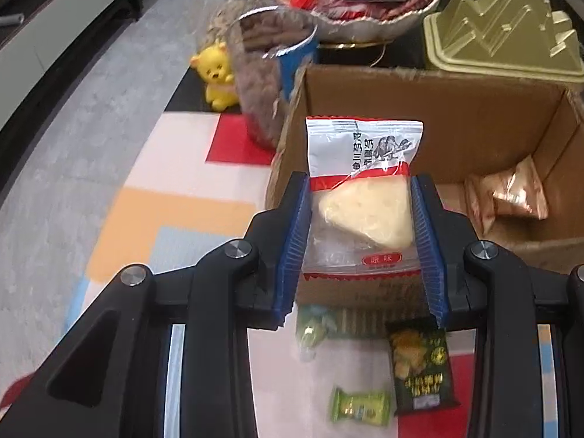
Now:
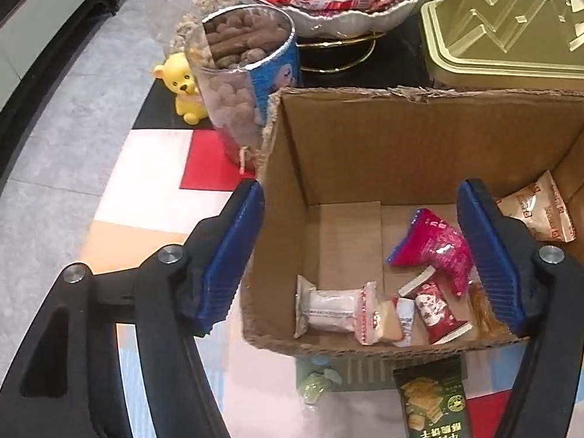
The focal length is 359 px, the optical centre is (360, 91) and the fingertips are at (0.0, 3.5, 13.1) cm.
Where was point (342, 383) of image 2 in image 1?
[337, 331]
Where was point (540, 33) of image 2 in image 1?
[523, 40]
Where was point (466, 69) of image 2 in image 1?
[458, 68]
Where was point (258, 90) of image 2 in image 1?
[284, 75]
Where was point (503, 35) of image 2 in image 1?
[490, 41]
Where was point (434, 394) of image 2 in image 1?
[419, 345]
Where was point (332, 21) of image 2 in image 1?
[347, 26]
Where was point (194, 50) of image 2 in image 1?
[228, 42]
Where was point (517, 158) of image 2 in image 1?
[500, 142]
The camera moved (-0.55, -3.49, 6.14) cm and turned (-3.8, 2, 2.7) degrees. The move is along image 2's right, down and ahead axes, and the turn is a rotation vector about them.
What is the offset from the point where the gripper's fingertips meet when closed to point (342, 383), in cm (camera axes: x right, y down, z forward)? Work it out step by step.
Same point in image 1: (337, 331)
Lens distortion: too large to triangulate
Depth ~ 20.8 cm
Right of the camera ~ -1.4 cm
Down from the camera ~ 22.4 cm
From the fingertips = (right, down, depth) - fingertips = (-1.4, 22.4, 20.8) - (0.0, 3.5, 13.1) = (-1.4, 18.9, 7.7) cm
Between the fingers? no
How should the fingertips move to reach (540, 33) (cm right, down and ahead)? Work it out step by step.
Same point in image 1: (523, 40)
Lens distortion: too large to triangulate
Depth ~ 30.6 cm
Right of the camera ~ 17.1 cm
Down from the camera ~ -5.5 cm
From the fingertips = (right, down, depth) - fingertips = (17.1, -5.5, 30.6) - (0.0, 3.5, 13.1) = (17.1, -9.0, 17.5) cm
Between the fingers? no
